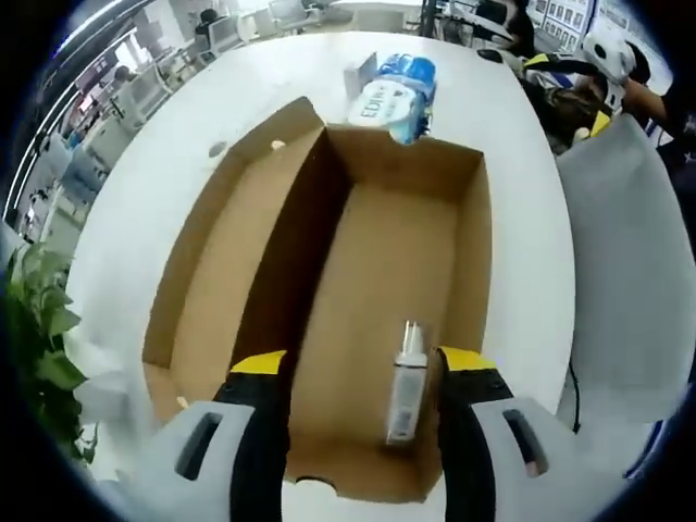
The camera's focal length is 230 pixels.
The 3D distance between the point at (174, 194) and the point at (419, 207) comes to 39.2 centimetres.
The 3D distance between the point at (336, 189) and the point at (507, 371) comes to 27.9 centimetres.
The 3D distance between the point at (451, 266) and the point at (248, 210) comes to 21.1 centimetres.
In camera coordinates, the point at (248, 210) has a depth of 20.0 centimetres.
